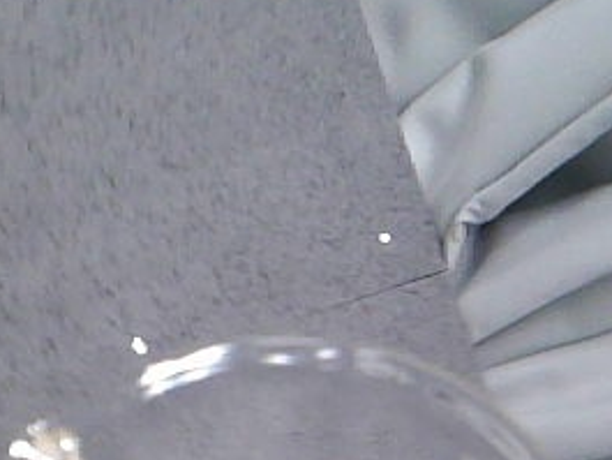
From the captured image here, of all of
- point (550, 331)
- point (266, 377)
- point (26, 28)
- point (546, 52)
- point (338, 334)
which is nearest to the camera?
point (266, 377)

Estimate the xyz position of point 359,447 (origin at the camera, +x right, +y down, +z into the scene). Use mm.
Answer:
(6, 23, 117)

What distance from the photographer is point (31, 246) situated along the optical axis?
1.283 feet

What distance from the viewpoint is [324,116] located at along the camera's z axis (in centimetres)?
55.2

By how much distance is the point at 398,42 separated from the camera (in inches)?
23.78

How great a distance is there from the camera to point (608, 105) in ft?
1.667

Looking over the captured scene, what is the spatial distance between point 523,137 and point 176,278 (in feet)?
0.653

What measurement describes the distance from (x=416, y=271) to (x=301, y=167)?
89 millimetres

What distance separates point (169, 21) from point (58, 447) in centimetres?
38.2

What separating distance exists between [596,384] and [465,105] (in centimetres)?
15.7

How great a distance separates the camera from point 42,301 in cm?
38.7

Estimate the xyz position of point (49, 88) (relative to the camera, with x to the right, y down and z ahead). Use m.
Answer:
(-0.094, -0.051, 0.421)

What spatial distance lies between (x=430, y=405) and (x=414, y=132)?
19.71 inches

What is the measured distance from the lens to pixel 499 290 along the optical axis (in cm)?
57.8

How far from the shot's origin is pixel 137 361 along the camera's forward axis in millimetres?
411

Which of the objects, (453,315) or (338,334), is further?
(453,315)

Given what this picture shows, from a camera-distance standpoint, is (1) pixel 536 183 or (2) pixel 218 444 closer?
(2) pixel 218 444

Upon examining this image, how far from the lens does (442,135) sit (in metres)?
0.598

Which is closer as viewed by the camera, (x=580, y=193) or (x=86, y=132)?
(x=86, y=132)

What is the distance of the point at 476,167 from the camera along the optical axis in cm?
57.4

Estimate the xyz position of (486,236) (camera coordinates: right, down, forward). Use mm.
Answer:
(94, 4, 594)

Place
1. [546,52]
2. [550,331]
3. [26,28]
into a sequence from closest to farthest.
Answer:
[26,28] < [546,52] < [550,331]

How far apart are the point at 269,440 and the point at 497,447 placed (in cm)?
2.5
